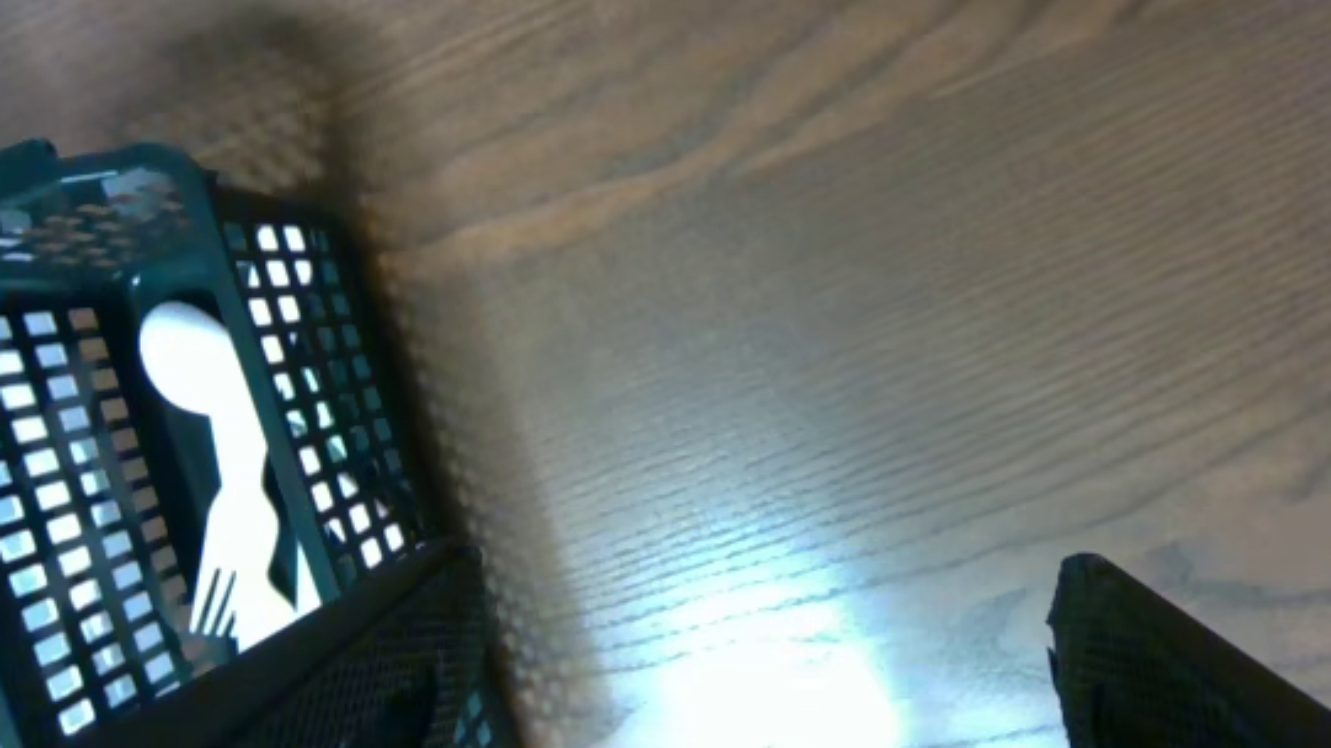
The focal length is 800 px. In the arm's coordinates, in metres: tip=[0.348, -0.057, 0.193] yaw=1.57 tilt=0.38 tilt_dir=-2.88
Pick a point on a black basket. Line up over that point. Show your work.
Black basket: at (116, 230)
Where the gripper would land: (823, 376)
Offset right in the image ≈ -0.242 m
Offset up in the image ≈ 0.054 m
Image right, in the arm's axes = (cos(yaw), sin(yaw)) = (cos(1.57), sin(1.57)) = (0.001, 1.000)
Image up, in the arm's axes = (-sin(yaw), cos(yaw)) = (-1.000, 0.001)
Move = offset right · image right + offset up · image up = -0.242 · (0.001, 1.000) + 0.054 · (-1.000, 0.001) = (-0.054, -0.242) m
Target = tip + move = (0.348, -0.057) + (-0.054, -0.242) = (0.294, -0.299) m
Length of the move = √((-0.054)² + (-0.242)²) = 0.248 m
Lined up already (within 0.02 m)? 0.248 ≥ 0.02, so no
